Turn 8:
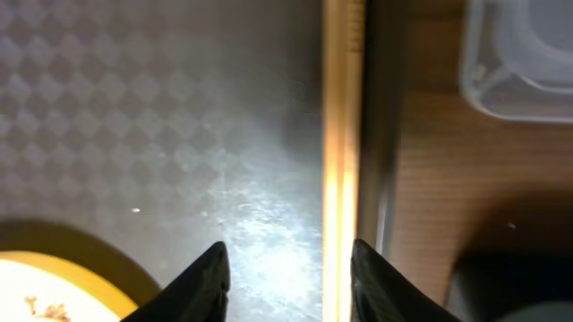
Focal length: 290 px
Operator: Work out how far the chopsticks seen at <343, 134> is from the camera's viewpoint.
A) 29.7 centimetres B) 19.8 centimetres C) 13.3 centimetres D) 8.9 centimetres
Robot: C
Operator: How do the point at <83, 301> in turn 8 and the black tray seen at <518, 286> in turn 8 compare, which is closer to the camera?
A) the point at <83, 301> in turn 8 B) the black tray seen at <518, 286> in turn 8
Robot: B
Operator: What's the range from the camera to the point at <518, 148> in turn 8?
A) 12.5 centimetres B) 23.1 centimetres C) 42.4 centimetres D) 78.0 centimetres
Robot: A
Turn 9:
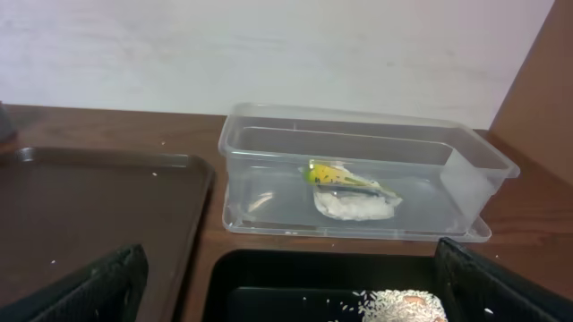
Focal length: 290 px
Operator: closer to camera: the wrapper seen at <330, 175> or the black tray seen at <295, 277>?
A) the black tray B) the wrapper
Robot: A
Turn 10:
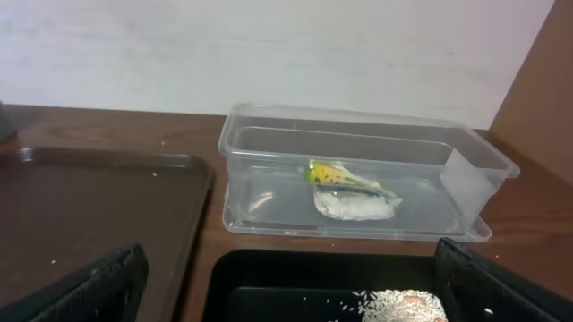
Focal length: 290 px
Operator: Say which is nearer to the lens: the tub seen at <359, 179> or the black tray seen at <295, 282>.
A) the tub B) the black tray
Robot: B
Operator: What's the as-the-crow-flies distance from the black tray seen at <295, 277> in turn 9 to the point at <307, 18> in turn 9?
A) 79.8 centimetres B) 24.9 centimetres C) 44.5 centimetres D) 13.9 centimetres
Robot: C
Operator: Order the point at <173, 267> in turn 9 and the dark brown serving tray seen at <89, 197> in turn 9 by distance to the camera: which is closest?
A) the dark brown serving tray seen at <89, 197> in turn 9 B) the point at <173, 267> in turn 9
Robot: B
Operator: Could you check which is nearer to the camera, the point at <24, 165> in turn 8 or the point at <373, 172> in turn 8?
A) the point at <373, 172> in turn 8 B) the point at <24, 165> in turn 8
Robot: A
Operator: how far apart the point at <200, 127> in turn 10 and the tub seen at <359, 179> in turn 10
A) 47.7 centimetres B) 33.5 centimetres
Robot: B
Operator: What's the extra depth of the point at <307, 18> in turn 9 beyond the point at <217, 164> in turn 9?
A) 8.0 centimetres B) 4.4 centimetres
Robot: A
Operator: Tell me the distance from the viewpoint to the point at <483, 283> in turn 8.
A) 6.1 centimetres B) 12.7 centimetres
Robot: B
